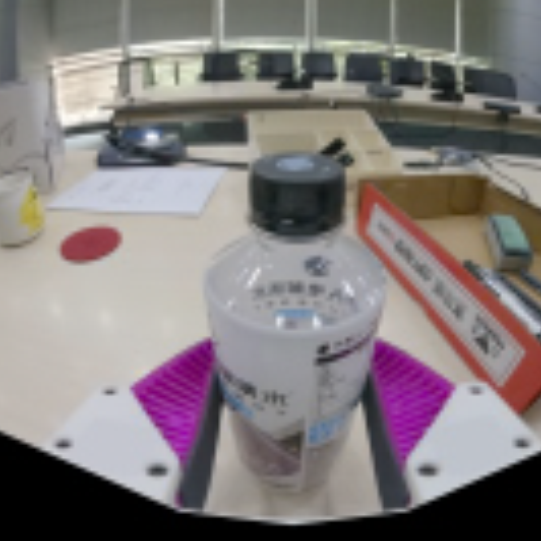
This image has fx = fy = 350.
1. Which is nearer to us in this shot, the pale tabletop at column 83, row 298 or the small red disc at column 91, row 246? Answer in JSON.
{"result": "pale tabletop"}
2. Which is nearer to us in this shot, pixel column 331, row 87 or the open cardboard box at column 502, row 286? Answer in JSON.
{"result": "open cardboard box at column 502, row 286"}
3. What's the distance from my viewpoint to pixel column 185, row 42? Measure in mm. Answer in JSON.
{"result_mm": 4270}
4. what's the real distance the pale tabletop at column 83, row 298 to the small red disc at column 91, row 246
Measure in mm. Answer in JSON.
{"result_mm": 114}
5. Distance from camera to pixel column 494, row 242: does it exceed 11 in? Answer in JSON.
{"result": true}
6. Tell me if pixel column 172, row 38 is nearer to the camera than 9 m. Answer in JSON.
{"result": true}
